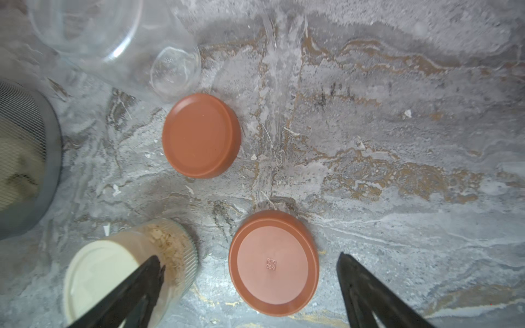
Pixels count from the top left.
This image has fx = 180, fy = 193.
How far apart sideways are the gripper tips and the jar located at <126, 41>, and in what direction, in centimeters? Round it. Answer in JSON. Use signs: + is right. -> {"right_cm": -9}
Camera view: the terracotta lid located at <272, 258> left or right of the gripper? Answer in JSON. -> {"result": "right"}
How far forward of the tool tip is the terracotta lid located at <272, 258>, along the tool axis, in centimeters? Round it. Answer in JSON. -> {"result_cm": 5}
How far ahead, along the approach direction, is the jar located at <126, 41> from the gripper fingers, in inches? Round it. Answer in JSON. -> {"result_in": 3}
